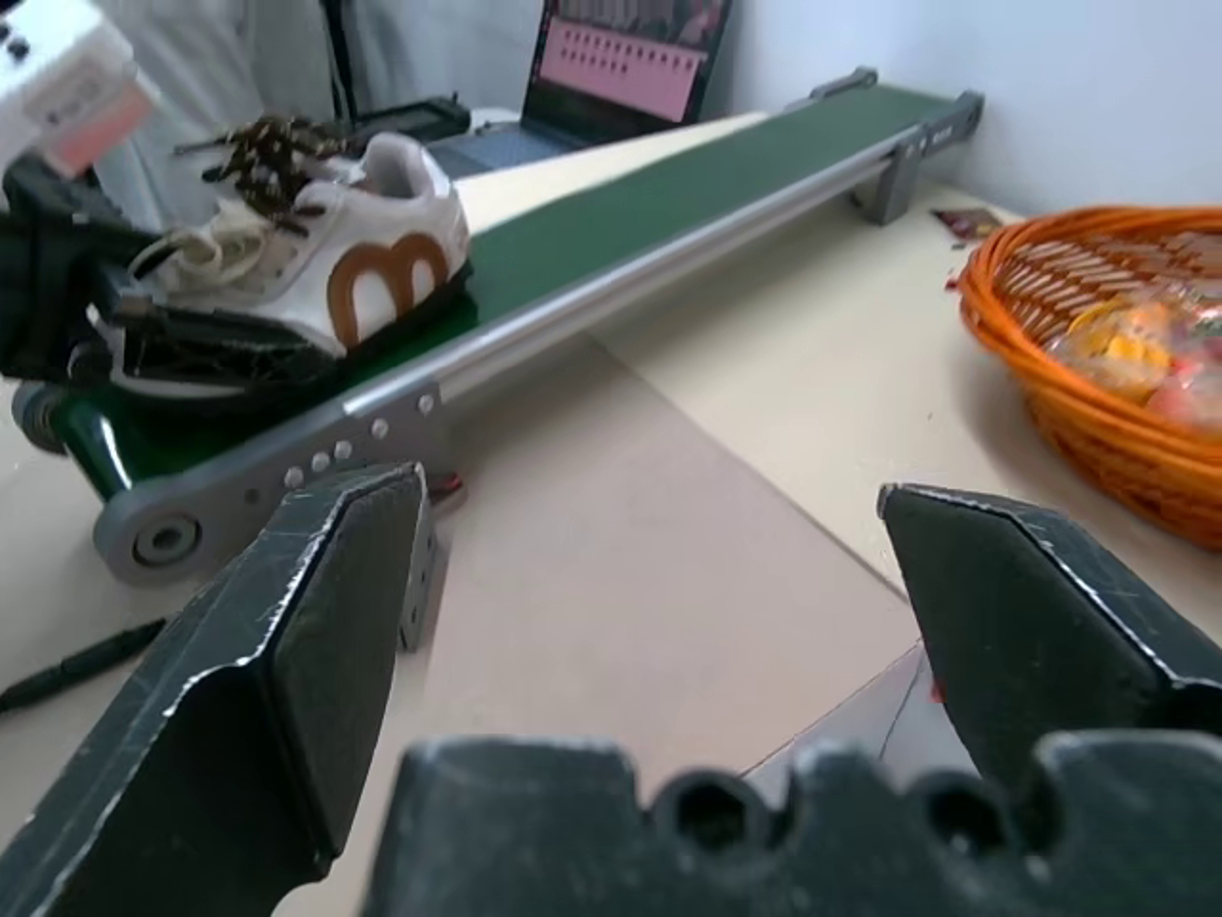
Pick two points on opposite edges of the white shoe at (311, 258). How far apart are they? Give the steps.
True size ≈ 7.7 cm
Edges: (252, 163), (363, 342)
Size in the image = √((363 - 252)² + (342 - 163)²) = 211 px
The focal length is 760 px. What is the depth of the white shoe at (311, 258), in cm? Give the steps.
Depth = focal length × true size / size in the image = 760 × 7.7 / 211 = 27.7 cm
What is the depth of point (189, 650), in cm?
5.8
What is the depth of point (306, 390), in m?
0.288
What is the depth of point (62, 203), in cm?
22.5
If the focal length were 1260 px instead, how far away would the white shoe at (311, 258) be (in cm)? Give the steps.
Depth = focal length × true size / size in the image = 1260 × 7.7 / 211 = 46.0 cm
